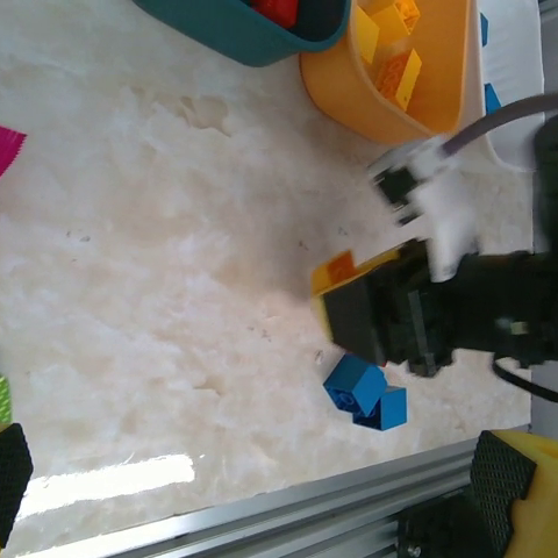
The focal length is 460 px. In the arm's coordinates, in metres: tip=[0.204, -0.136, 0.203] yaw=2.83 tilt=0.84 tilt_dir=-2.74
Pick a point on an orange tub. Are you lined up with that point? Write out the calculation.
Orange tub: at (341, 87)
Where the gripper would land if lowered straight down: (16, 360)
Error right in the image ≈ 0.210 m
Error up in the image ≈ 0.199 m
Image right, in the arm's axes = (cos(yaw), sin(yaw)) = (cos(2.83), sin(2.83)) = (-0.952, 0.307)
Image up, in the arm's axes = (-sin(yaw), cos(yaw)) = (-0.307, -0.952)
Move = error right * image right + error up * image up = 0.210 * (-0.952, 0.307) + 0.199 * (-0.307, -0.952) = (-0.261, -0.125) m
Goal = tip + move = (0.204, -0.136) + (-0.261, -0.125) = (-0.057, -0.261) m
Distance to move = sqrt((-0.261)^2 + (-0.125)^2) = 0.289 m
Lined up (within 0.02 m)? 0.289 >= 0.02, so no
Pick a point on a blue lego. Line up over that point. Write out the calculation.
Blue lego: at (356, 383)
Where the gripper would land if lowered straight down: (16, 360)
Error right in the image ≈ 0.247 m
Error up in the image ≈ -0.031 m
Image right, in the arm's axes = (cos(yaw), sin(yaw)) = (cos(2.83), sin(2.83)) = (-0.952, 0.307)
Image up, in the arm's axes = (-sin(yaw), cos(yaw)) = (-0.307, -0.952)
Move = error right * image right + error up * image up = 0.247 * (-0.952, 0.307) + (-0.031) * (-0.307, -0.952) = (-0.226, 0.105) m
Goal = tip + move = (0.204, -0.136) + (-0.226, 0.105) = (-0.022, -0.031) m
Distance to move = sqrt((-0.226)^2 + 0.105^2) = 0.249 m
Already lined up (within 0.02 m)? 0.249 >= 0.02, so no
